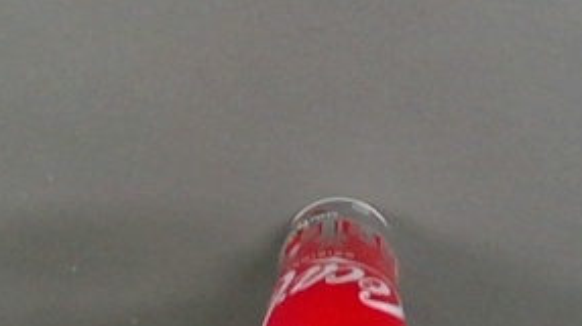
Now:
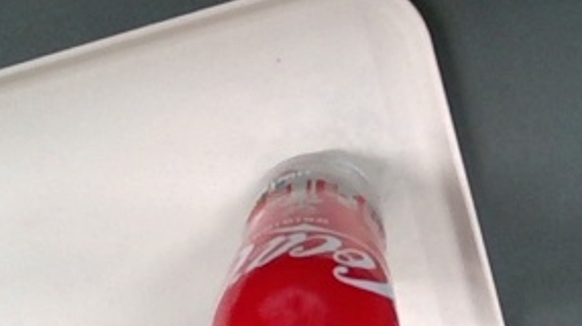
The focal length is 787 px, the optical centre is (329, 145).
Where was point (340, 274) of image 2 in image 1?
moved
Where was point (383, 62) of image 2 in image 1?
out of view
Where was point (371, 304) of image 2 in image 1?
moved
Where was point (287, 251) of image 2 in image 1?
moved
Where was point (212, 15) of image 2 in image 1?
out of view
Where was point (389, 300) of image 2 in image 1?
moved
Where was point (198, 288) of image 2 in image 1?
out of view
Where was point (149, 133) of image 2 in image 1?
out of view
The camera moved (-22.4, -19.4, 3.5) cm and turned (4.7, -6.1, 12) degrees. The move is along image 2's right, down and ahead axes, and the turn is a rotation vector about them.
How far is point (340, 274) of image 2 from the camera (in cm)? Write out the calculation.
Match in image 1: it moved, so can't triangulate
Depth by eye ≈ 20.1 cm
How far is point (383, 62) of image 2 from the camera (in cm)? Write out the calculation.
Match in image 1: out of view, so can't triangulate
Depth by eye ≈ 30.9 cm
